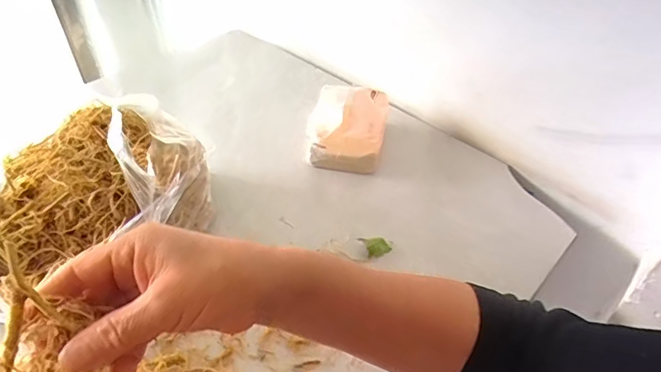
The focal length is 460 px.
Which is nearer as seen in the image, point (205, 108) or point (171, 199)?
point (171, 199)

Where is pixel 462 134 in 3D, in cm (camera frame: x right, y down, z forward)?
(19.3, -7.5, 66.8)

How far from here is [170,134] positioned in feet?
1.540

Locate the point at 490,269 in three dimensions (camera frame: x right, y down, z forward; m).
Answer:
(0.175, 0.091, 0.499)

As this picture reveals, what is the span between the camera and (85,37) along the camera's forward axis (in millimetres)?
1365

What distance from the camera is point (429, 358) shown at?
1.065 ft

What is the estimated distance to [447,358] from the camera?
32.4cm

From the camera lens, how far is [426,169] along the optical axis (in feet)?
2.009

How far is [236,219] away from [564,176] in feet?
1.342

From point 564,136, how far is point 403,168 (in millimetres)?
193

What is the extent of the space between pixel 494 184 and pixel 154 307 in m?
0.469

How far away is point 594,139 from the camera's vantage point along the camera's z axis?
515 millimetres

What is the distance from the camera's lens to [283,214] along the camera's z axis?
1.766 ft

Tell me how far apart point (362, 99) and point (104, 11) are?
3.218ft

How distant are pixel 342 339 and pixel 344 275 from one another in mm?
47

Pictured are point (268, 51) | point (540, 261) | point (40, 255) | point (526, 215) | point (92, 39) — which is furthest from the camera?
point (92, 39)

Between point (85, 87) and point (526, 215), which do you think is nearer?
point (526, 215)

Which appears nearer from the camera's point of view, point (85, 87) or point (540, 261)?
point (540, 261)

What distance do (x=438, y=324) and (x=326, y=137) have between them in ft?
1.012

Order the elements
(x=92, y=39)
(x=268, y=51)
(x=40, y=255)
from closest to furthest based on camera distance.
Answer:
(x=40, y=255)
(x=268, y=51)
(x=92, y=39)

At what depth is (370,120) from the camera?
0.583m

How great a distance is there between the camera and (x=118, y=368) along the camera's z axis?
27.1 centimetres

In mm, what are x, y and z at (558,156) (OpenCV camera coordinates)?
(281, -36, 563)
